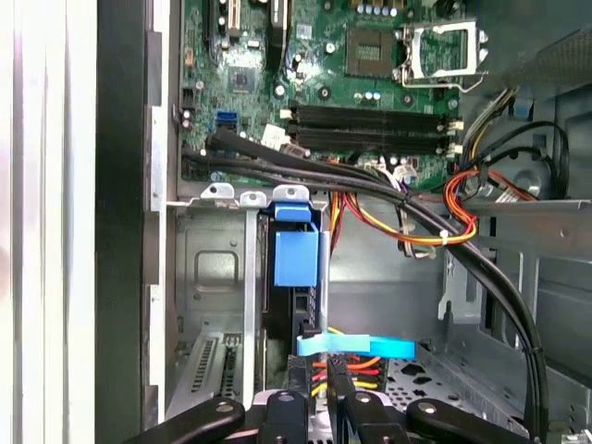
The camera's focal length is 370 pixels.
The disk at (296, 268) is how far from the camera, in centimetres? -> The estimated depth of the disk at (296, 268) from the camera is 17.6 cm.
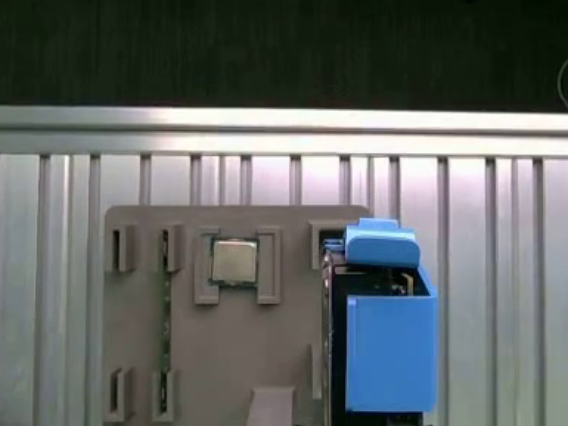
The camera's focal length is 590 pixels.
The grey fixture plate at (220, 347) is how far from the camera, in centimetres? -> The estimated depth of the grey fixture plate at (220, 347) from the camera is 45.7 cm.
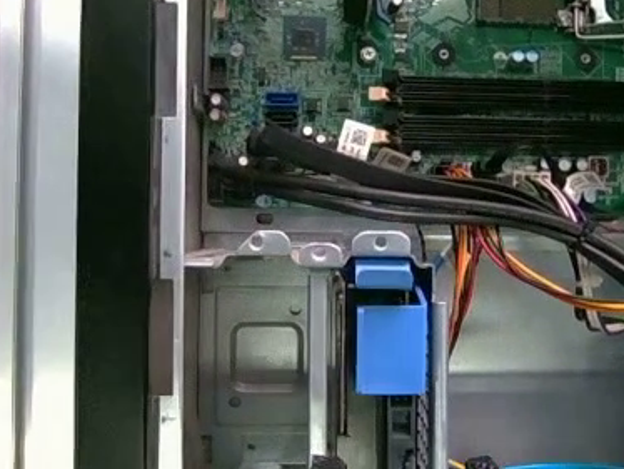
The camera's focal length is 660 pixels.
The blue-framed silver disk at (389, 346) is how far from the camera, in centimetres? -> The estimated depth of the blue-framed silver disk at (389, 346) from the camera is 19.3 cm.
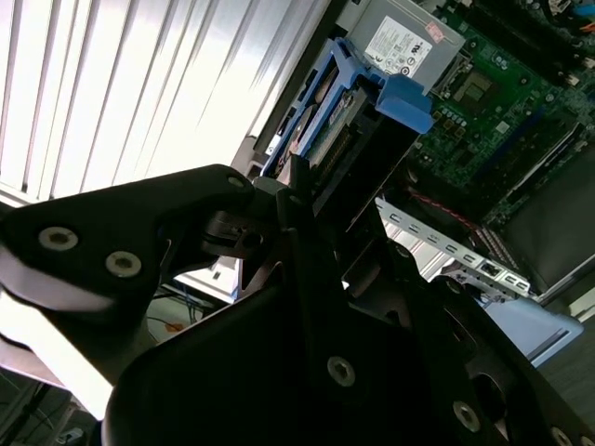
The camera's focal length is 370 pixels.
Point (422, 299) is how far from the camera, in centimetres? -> The estimated depth of point (422, 299) from the camera is 9.7 cm.
